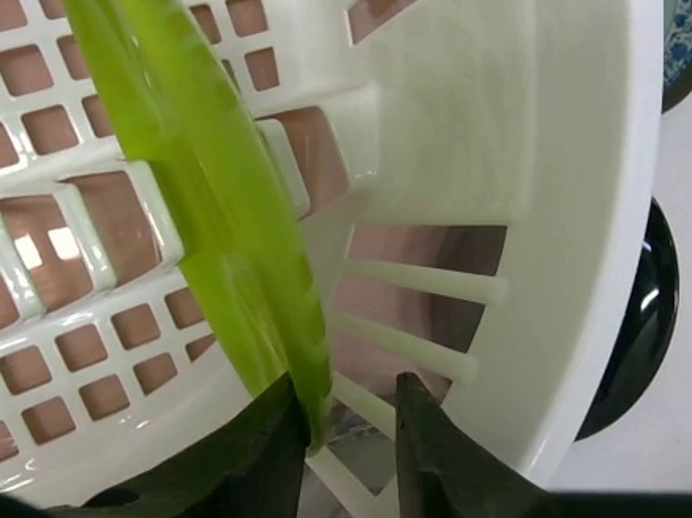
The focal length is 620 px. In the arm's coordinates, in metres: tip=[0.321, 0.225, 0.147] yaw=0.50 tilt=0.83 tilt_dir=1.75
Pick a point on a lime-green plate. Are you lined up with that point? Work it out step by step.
Lime-green plate: pixel (179, 116)
Spot straight below the gripper: (267, 326)
Error right in the picture ≈ -0.038 m
Error up in the picture ≈ 0.056 m
Picture right, in the arm's axes = (cos(yaw), sin(yaw)) = (cos(0.50), sin(0.50)) = (0.878, 0.479)
Picture up, in the arm's axes = (-sin(yaw), cos(yaw)) = (-0.479, 0.878)
Move = error right * picture right + error up * picture up = -0.038 * (0.878, 0.479) + 0.056 * (-0.479, 0.878) = (-0.060, 0.031) m
Target = tip + move = (0.321, 0.225) + (-0.060, 0.031) = (0.261, 0.256) m
Length of the move = sqrt((-0.060)^2 + 0.031^2) = 0.068 m
Lined up (within 0.02 m)? 0.068 >= 0.02, so no
